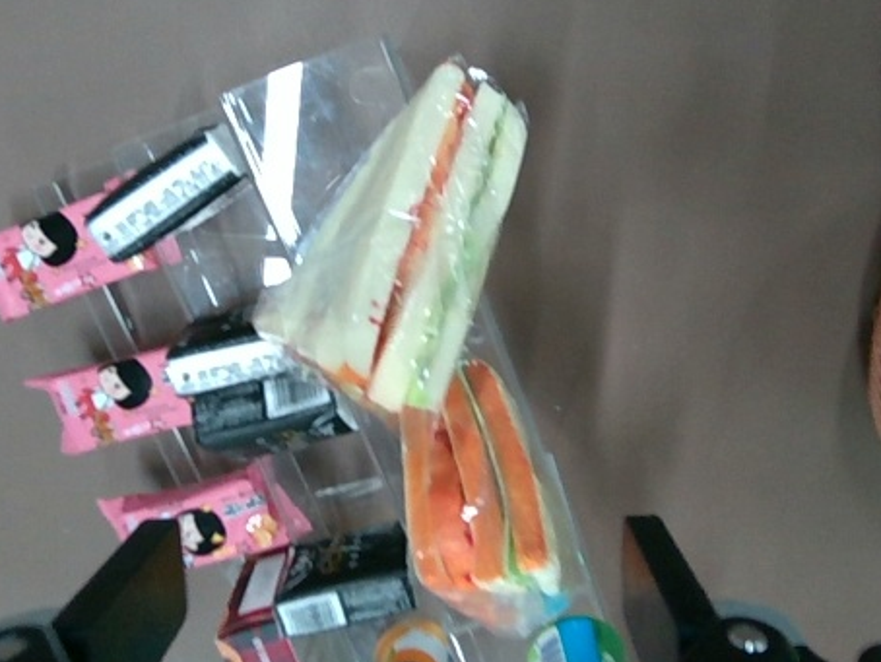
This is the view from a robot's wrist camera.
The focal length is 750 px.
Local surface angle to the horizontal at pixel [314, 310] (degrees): 70
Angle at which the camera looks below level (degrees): 72
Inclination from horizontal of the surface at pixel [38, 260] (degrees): 2
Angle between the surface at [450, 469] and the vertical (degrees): 19
